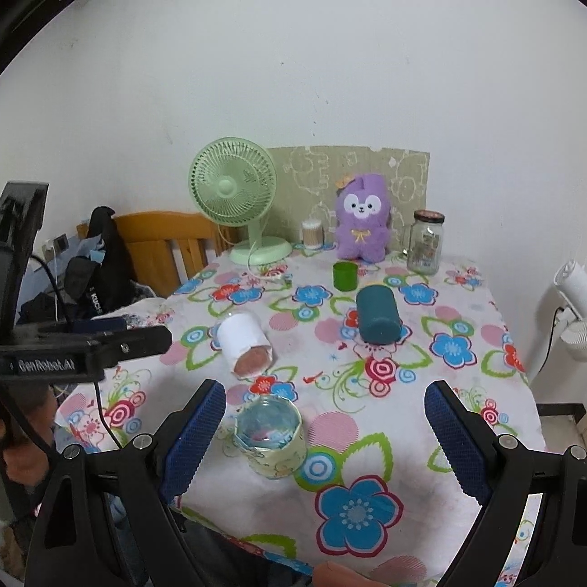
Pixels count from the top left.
Query: If the purple plush toy slid into the cup, which way would the cup get knocked from the camera's view, left or right?
Result: left
Query: Does reaching the green fan with the camera take a longer move than reaching the cup?
Result: yes
Query: A tray lid slides in from the camera's right side. Which is hidden last: the purple plush toy or the cup?
Result: the cup
Query: Which side of the photo, bottom or top, should a crop start from so that the cup disappears before the purple plush toy?
Result: bottom
Query: A laser rangefinder at the camera fires one pulse that strikes both the cup and the green fan. Does the reflection off the cup come back earlier?
Result: yes
Query: Holding which one near the lens would let the robot see less of the scene, the purple plush toy or the cup?
Result: the purple plush toy
